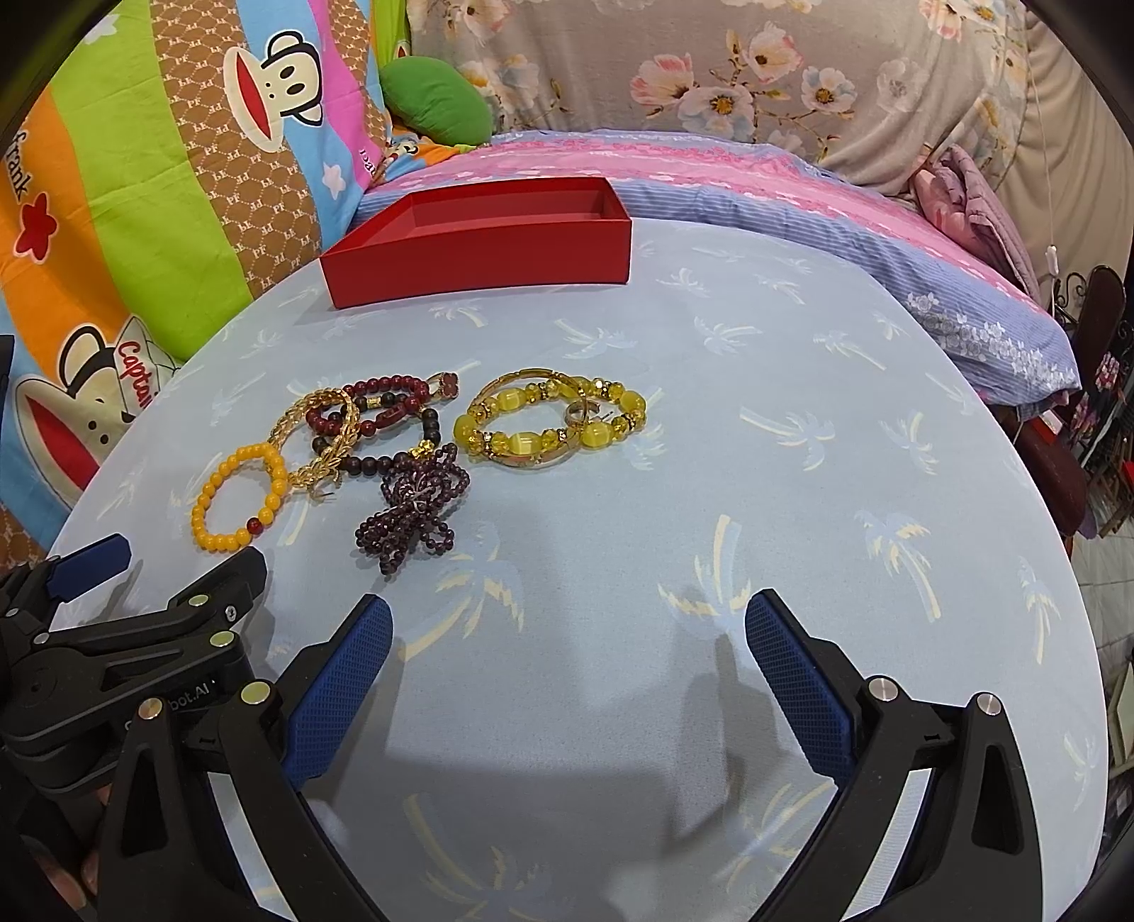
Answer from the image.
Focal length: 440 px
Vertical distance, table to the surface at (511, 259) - 23 millimeters
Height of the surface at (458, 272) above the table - 17 millimeters
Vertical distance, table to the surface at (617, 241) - 35 millimeters
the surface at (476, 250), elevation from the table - 33 millimeters
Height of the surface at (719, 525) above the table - 0 millimeters
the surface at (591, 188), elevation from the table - 32 millimeters
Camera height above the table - 131 millimeters
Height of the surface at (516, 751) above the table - 0 millimeters
